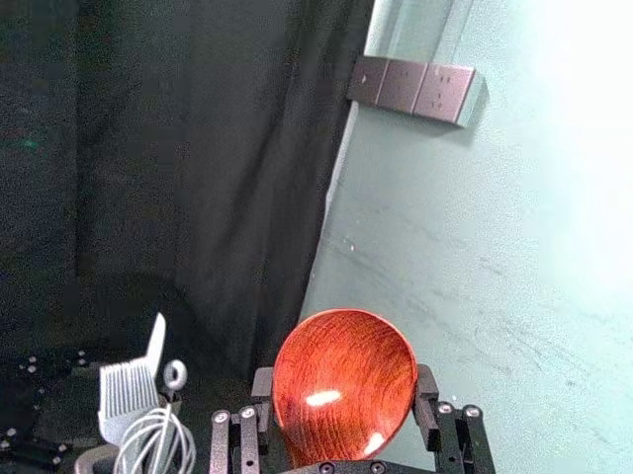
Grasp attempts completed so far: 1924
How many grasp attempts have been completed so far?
1924 grasp attempts
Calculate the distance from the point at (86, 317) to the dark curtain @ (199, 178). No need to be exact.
Approximately 332 mm
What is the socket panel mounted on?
The pale wall
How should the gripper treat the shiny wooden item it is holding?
Hold it firmly but gently by its sides so the polished finish doesn't get scratched.
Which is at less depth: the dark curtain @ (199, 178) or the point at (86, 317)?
The point at (86, 317)
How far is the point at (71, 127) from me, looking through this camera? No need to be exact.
Approximately 646 mm
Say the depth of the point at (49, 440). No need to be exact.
Approximately 352 mm
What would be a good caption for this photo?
Gripper holding a glossy reddish-brown wooden piece
